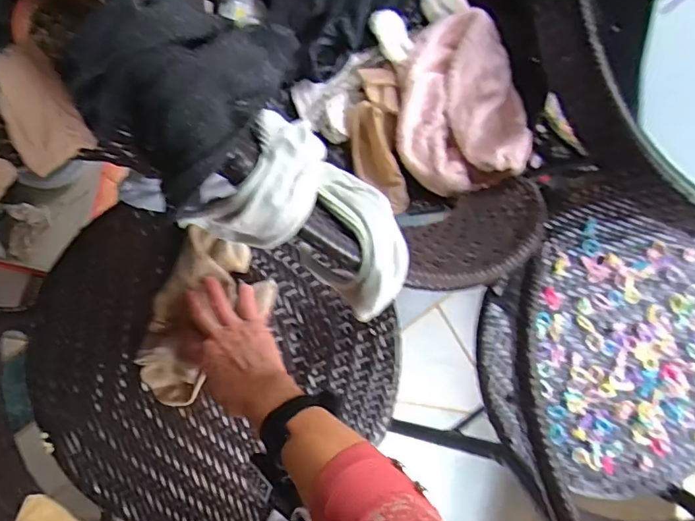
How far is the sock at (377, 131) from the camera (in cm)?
59.9
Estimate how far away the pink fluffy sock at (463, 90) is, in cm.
59.4
